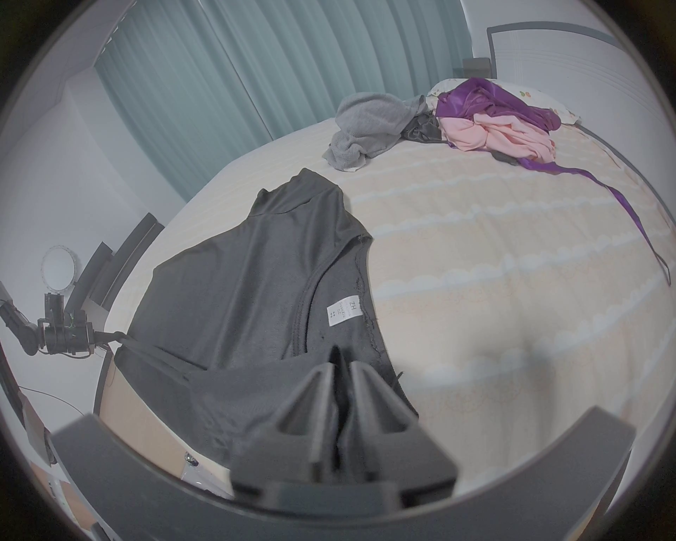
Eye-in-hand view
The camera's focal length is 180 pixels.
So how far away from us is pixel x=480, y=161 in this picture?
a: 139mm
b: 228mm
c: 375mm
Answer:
b
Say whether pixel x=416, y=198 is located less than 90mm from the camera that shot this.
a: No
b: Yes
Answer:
a
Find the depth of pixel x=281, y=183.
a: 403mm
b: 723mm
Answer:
a
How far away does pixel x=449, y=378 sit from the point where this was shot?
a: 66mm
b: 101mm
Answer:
b
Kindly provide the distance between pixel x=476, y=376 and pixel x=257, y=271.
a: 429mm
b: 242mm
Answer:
b
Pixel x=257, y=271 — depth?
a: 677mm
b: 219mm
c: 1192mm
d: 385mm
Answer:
b
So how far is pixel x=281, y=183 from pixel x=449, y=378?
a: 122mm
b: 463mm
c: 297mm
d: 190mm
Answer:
b
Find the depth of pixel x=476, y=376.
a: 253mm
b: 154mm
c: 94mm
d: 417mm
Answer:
c
